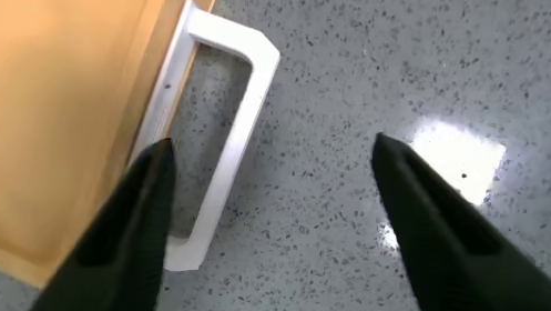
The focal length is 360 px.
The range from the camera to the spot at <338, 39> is 23.9 cm.
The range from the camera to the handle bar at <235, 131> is 20.0 cm.
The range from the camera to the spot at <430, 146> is 24.0 cm.
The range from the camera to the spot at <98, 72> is 16.9 cm.
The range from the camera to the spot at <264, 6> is 23.9 cm.
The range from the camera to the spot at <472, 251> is 8.1 cm.
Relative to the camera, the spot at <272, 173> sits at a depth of 24.3 cm.
